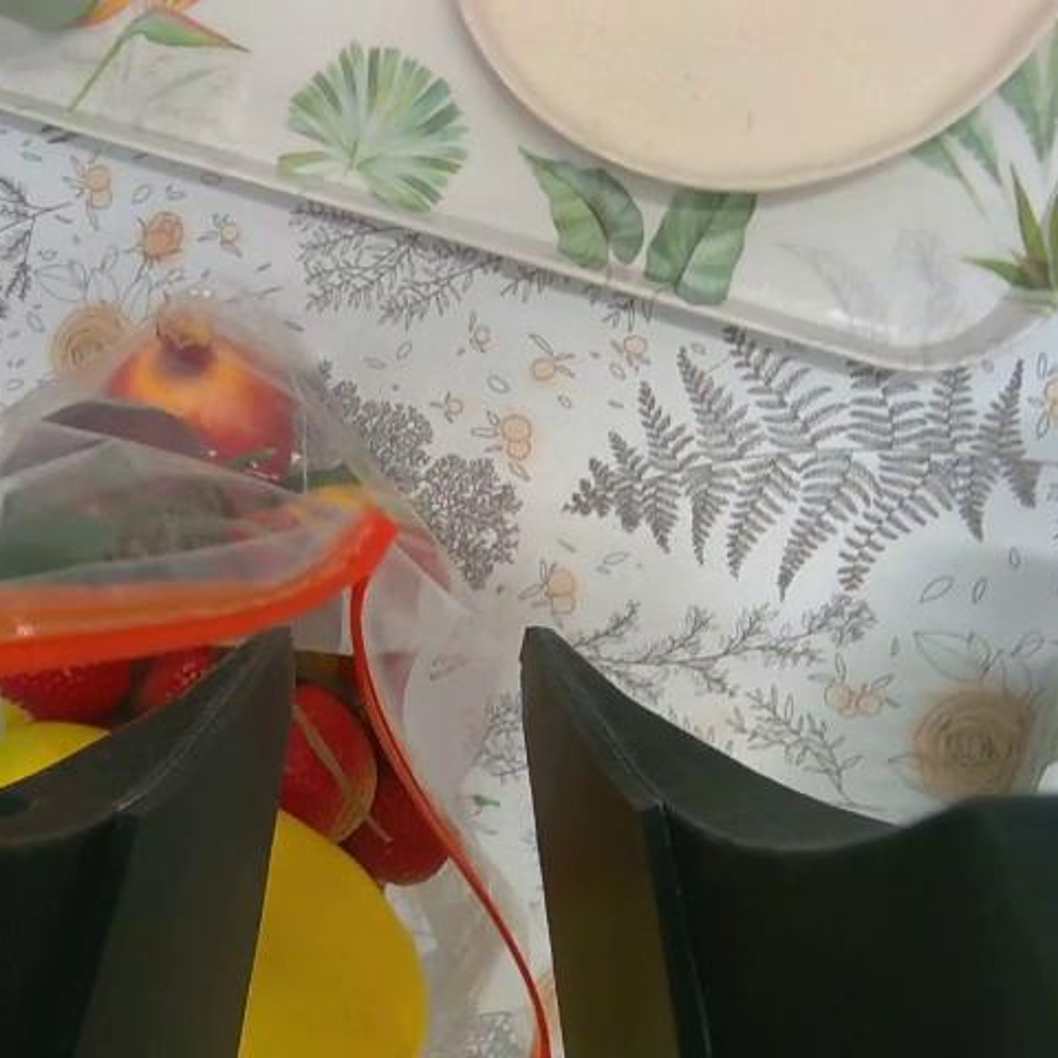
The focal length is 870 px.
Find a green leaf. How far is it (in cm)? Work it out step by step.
Position in the image: (596, 214)
Endpoints: (551, 216), (625, 189)
Apparent span = √((625 − 551)² + (216 − 189)²) = 79 px
Actual span ≈ 2.7 cm
Depth = focal length × actual span ÷ apparent span = 870 × 2.7 ÷ 79 = 29.7 cm
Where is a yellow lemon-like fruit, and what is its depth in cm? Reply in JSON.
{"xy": [336, 979], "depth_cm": 17.3}
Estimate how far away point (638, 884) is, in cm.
7.3
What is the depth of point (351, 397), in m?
0.337
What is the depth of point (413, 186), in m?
0.322
